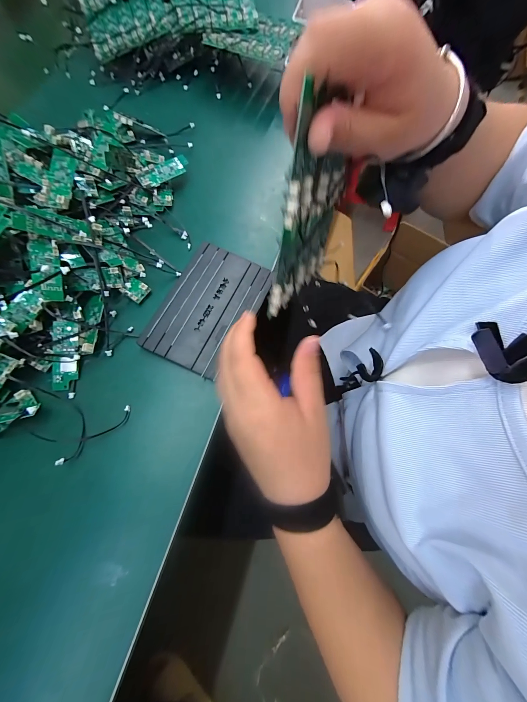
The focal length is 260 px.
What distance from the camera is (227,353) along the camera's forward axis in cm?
18.5

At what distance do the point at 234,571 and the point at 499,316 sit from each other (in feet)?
3.76

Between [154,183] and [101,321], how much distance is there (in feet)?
0.64

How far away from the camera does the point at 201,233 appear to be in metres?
0.33

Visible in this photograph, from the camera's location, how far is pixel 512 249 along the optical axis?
181 mm

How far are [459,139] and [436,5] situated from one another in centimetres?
98.0

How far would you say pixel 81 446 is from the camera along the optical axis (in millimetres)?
245

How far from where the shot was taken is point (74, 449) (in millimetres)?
241

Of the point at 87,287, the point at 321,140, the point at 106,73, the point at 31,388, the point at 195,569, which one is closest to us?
the point at 321,140

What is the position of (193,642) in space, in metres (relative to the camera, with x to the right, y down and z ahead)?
(-0.201, 0.844, 0.740)

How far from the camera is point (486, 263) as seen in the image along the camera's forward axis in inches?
7.51

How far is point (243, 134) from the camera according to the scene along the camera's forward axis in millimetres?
396

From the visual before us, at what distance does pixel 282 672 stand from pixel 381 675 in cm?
79.1

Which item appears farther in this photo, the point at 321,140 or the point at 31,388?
the point at 31,388

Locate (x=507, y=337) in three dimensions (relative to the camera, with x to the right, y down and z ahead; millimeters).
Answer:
(155, -9, 163)

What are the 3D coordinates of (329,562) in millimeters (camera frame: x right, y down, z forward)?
(62, 198, 239)

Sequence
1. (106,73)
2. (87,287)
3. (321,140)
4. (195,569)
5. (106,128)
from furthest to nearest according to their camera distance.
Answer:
(195,569), (106,73), (106,128), (87,287), (321,140)

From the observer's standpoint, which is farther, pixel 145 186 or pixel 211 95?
pixel 211 95

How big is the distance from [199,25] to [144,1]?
0.08m

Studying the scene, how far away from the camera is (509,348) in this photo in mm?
156

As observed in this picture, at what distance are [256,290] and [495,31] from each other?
1.22 meters

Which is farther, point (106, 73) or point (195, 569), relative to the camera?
point (195, 569)

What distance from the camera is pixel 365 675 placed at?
0.607 feet
